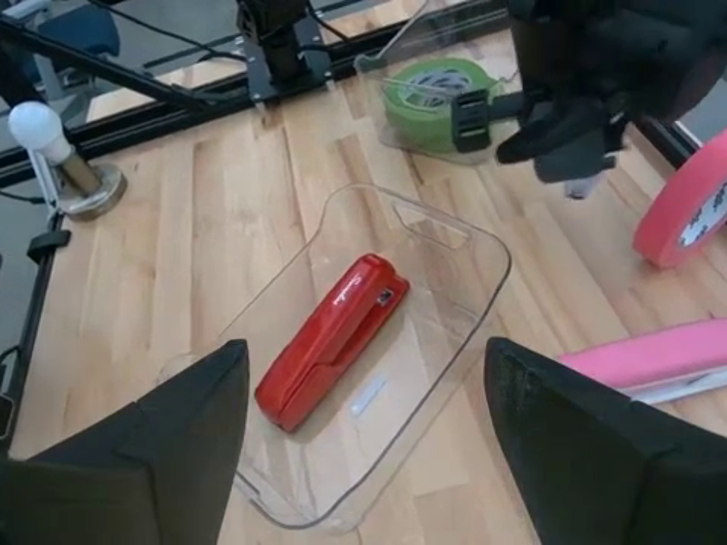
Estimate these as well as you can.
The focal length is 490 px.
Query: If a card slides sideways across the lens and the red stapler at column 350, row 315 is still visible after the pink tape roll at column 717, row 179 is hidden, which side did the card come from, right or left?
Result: Right.
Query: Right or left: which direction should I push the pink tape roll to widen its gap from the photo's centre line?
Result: Right.
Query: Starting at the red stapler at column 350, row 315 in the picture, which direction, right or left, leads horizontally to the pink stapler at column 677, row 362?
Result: Right.
